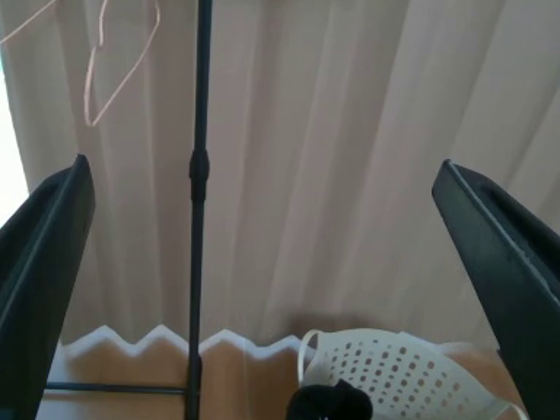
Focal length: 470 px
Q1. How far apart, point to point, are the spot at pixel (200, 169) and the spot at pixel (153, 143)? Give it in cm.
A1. 30.7 cm

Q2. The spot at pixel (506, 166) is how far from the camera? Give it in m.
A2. 1.102 m

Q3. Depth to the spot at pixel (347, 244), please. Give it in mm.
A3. 1231 mm

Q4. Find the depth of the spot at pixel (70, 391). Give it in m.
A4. 1.251 m

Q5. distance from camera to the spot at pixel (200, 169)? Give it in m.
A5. 0.759 m

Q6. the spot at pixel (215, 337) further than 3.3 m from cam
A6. no

